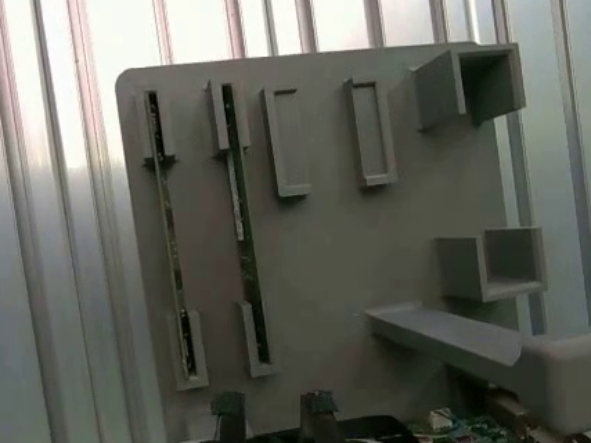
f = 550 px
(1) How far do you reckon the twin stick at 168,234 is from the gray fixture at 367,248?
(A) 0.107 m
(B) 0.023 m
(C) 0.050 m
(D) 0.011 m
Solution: A
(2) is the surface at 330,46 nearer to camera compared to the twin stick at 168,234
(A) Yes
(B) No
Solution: B
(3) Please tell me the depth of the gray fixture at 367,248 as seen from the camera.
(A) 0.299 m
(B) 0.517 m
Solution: A
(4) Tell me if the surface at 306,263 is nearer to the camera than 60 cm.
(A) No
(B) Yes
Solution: B
